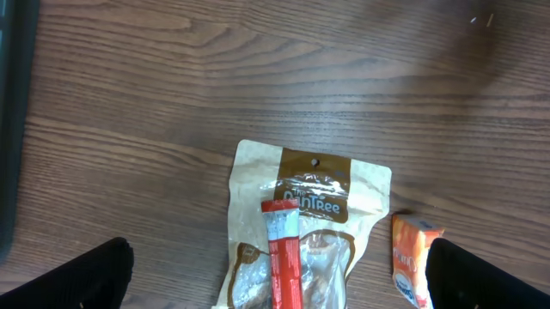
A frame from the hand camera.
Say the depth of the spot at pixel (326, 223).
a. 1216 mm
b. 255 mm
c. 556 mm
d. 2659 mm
b.
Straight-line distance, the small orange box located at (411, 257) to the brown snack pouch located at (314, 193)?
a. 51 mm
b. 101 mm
b.
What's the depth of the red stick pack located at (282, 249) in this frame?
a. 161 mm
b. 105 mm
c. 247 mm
c.
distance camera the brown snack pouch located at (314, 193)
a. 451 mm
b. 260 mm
b.
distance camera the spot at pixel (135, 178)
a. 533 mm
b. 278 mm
b.
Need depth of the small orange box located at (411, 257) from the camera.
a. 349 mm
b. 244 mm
b.
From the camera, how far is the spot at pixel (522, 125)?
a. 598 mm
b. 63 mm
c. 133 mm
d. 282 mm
d.
